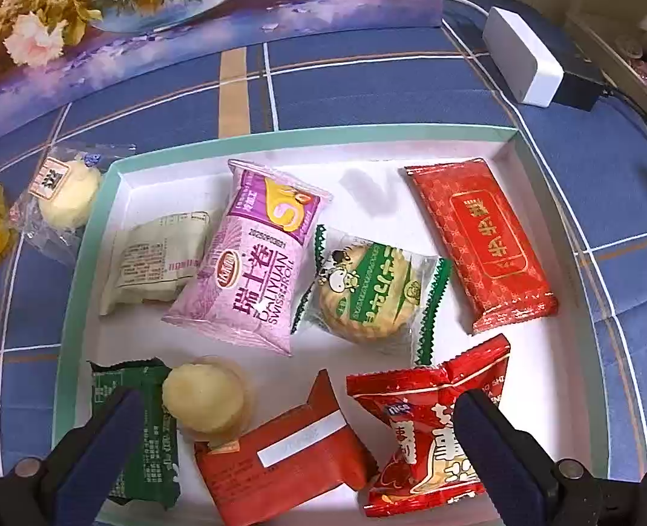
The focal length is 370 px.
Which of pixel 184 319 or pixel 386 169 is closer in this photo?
pixel 184 319

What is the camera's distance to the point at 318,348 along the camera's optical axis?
193 mm

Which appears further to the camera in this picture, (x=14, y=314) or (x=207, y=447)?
(x=14, y=314)

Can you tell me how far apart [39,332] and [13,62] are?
0.325 meters

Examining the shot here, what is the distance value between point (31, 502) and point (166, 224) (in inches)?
7.40

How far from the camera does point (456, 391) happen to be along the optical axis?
0.139m

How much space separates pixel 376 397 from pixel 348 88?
251mm

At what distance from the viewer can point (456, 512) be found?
0.486 ft

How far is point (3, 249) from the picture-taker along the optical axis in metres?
0.238

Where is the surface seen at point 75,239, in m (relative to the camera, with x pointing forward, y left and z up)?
(0.224, 0.176, 0.019)

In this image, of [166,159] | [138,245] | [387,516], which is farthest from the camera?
[166,159]

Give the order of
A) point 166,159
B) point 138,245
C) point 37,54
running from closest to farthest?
point 138,245 → point 166,159 → point 37,54

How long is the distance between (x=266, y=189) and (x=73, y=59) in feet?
1.046

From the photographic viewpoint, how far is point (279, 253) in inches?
7.23

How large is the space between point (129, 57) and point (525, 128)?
0.391 metres

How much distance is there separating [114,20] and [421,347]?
402 mm

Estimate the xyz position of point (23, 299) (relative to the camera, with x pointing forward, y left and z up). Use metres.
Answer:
(0.222, 0.234, -0.026)

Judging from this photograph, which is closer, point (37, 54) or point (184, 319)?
point (184, 319)

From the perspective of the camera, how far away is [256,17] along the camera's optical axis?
313 mm

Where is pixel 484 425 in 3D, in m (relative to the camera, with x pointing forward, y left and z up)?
(0.086, -0.043, -0.042)

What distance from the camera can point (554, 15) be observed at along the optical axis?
39.8 cm

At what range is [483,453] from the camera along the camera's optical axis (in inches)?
3.29

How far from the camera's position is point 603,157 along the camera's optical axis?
25.0 cm
